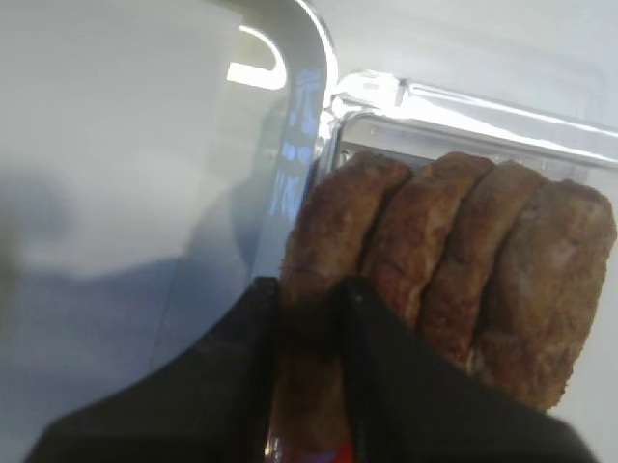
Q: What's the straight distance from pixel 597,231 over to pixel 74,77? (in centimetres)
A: around 17.4 centimetres
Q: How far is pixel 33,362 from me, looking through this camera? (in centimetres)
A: around 16.4 centimetres
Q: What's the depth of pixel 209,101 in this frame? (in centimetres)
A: around 16.2 centimetres
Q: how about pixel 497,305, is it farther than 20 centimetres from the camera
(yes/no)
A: no
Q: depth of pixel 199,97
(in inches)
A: around 6.3 inches
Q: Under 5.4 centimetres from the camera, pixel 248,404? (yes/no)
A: no
